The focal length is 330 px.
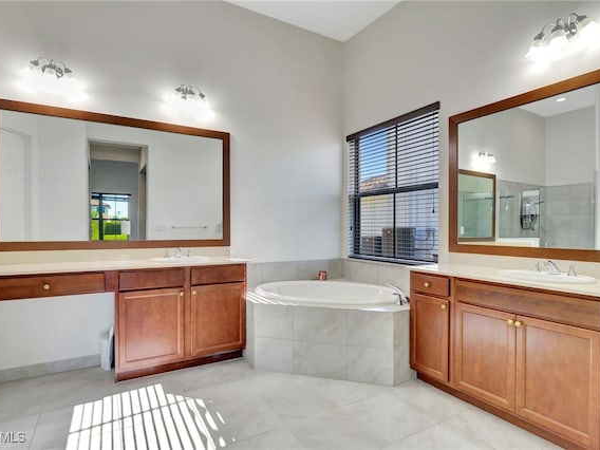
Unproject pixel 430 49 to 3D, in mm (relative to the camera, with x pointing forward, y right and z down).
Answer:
(2918, 1131, -1529)

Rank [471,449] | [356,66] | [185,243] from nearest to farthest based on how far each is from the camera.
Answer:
[471,449] → [185,243] → [356,66]

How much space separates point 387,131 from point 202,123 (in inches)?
72.7

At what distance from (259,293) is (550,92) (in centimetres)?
255

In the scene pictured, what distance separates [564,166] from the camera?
211cm

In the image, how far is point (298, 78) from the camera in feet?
11.9

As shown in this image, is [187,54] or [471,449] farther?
[187,54]

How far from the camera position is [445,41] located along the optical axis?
9.18 ft

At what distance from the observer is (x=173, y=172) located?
2.98 meters

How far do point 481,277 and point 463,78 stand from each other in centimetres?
161

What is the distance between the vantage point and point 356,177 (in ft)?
12.7

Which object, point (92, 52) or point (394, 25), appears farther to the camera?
point (394, 25)

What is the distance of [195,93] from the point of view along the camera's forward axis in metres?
3.03

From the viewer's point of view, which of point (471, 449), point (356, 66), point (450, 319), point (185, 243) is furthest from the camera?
point (356, 66)

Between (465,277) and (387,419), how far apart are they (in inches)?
38.8

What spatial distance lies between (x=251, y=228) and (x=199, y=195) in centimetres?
61

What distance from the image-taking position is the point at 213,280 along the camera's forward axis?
271 cm

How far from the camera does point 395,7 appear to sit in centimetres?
324

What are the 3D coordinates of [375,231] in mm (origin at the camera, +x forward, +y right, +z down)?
(3625, 816, 74)

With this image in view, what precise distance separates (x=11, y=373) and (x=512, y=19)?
4379 mm

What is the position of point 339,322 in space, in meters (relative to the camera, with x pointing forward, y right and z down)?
(2.49, 0.29, 0.73)

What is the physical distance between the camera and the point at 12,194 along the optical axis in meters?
2.32

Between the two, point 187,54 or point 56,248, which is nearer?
point 56,248
